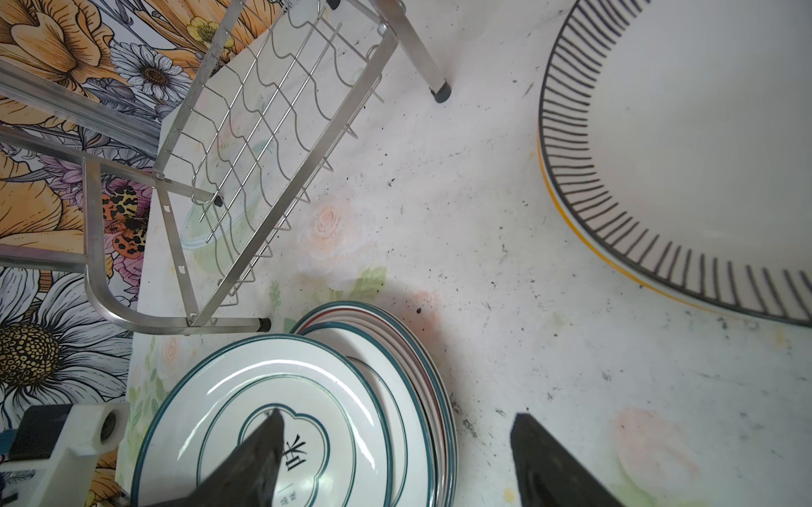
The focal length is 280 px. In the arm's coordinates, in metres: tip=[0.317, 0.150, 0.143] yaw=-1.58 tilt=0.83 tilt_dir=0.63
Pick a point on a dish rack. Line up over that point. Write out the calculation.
Dish rack: at (266, 164)
Where the gripper would land: (495, 370)
Error right in the picture ≈ -0.299 m
Error up in the picture ≈ 0.235 m
Picture right, in the arm's axes = (cos(yaw), sin(yaw)) = (cos(-1.58), sin(-1.58)) = (-0.009, -1.000)
Picture up, in the arm's axes = (-sin(yaw), cos(yaw)) = (1.000, -0.009)
Move = error right · picture right + error up · picture up = -0.299 · (-0.009, -1.000) + 0.235 · (1.000, -0.009) = (0.238, 0.297) m
Goal = tip + move = (0.317, 0.150) + (0.238, 0.297) = (0.555, 0.447) m
Length of the move = √(0.238² + 0.297²) = 0.381 m
Lined up before the move (within 0.02 m)? 0.381 ≥ 0.02, so no
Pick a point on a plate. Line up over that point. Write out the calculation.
Plate: at (283, 372)
Where the gripper would land: (495, 370)
Error right in the picture ≈ -0.148 m
Error up in the picture ≈ -0.004 m
Picture right, in the arm's axes = (cos(yaw), sin(yaw)) = (cos(-1.58), sin(-1.58)) = (-0.009, -1.000)
Picture up, in the arm's axes = (-sin(yaw), cos(yaw)) = (1.000, -0.009)
Move = error right · picture right + error up · picture up = -0.148 · (-0.009, -1.000) + (-0.004) · (1.000, -0.009) = (-0.003, 0.148) m
Goal = tip + move = (0.317, 0.150) + (-0.003, 0.148) = (0.314, 0.298) m
Length of the move = √((-0.003)² + 0.148²) = 0.148 m
Lined up before the move (within 0.02 m)? 0.148 ≥ 0.02, so no
